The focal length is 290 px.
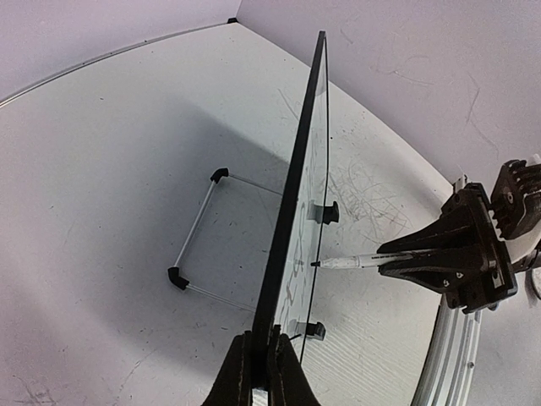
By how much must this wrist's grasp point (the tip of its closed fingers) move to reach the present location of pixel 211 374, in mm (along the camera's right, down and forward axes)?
(-49, 113, 140)

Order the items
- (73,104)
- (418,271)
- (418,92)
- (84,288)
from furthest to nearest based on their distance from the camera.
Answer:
1. (418,92)
2. (73,104)
3. (84,288)
4. (418,271)

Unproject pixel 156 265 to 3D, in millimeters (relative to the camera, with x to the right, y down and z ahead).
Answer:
(-109, 68, 276)

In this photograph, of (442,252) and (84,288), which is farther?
(84,288)

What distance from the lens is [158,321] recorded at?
0.245 meters

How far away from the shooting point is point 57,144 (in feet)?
0.989

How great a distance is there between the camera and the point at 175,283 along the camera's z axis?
269 mm

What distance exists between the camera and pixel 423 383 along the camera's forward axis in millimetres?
292

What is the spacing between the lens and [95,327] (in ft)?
0.713

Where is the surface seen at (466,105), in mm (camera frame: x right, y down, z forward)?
(465, -214, 526)

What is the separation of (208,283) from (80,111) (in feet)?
0.986

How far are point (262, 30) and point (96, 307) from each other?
757 millimetres

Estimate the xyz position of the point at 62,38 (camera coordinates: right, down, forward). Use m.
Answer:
(-0.333, -0.265, 0.347)

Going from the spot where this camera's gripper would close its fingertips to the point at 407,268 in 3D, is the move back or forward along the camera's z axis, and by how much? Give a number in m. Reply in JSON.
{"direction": "forward", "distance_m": 0.093}

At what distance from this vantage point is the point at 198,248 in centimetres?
30.5

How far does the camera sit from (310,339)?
28.8 centimetres

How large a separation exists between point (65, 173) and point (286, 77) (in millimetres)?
474

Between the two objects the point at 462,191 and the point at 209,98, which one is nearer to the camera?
the point at 462,191

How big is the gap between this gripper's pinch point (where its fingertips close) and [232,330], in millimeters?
193

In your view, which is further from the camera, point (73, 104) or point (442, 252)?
point (73, 104)

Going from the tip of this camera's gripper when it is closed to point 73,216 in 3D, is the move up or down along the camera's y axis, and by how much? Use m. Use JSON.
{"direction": "up", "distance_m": 0.033}

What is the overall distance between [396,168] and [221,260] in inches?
16.28

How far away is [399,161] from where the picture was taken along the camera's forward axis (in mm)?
564

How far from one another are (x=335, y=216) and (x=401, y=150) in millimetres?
329

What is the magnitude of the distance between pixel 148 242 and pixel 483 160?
2.384 ft

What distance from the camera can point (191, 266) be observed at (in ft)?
0.951

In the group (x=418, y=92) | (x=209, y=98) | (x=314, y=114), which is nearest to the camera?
(x=314, y=114)
